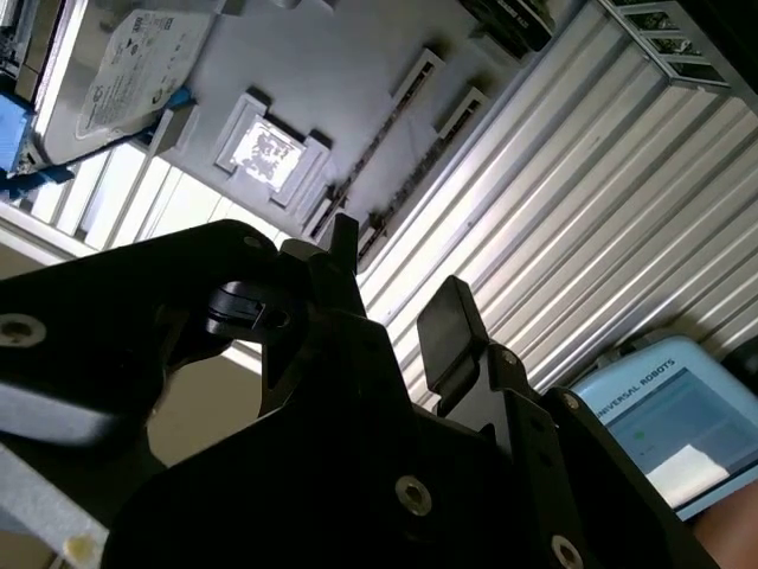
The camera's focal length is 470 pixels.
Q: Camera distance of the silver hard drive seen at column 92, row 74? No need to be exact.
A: Approximately 19 cm.
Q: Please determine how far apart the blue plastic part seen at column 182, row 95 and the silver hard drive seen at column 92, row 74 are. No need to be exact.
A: That's roughly 11 cm.
